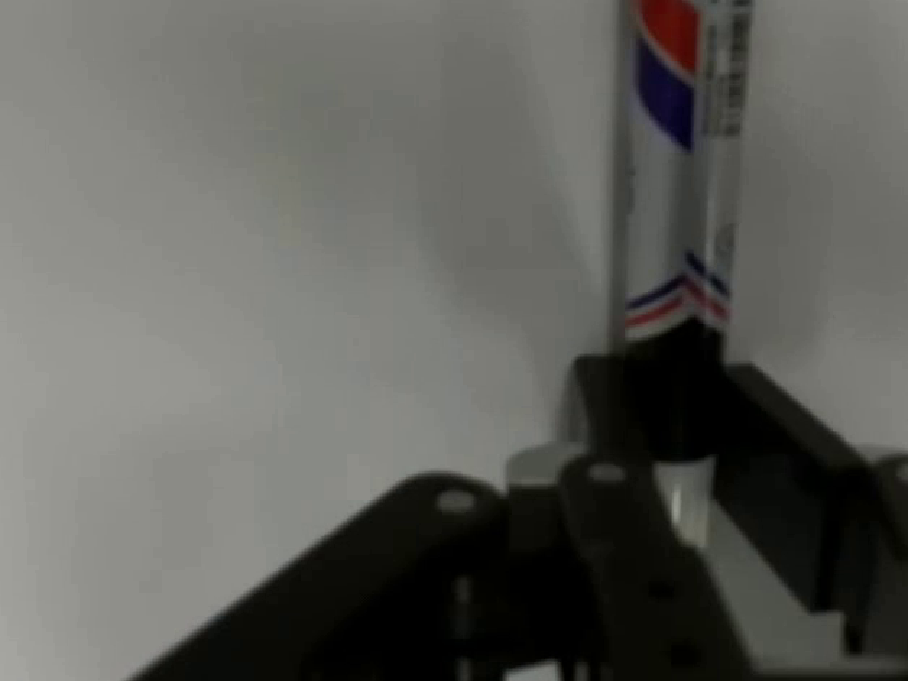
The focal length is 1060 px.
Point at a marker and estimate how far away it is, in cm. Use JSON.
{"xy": [675, 168], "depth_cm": 14.8}
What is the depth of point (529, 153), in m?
0.157
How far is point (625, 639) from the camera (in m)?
0.091
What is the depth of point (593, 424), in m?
0.147
